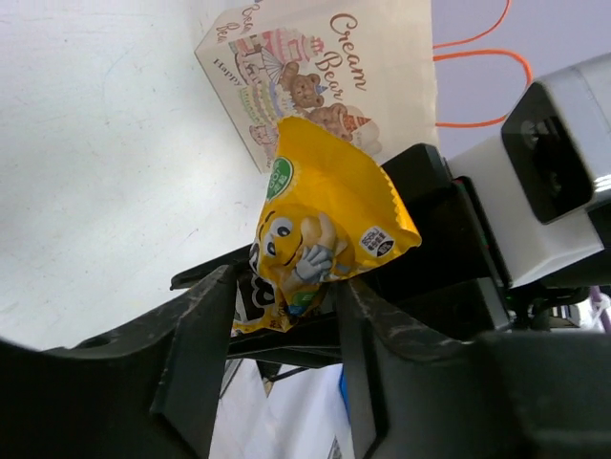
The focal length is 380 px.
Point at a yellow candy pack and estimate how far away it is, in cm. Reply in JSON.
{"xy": [334, 222], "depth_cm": 11.0}
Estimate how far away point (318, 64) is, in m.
0.435
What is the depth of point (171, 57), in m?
0.414
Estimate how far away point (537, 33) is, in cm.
57.4
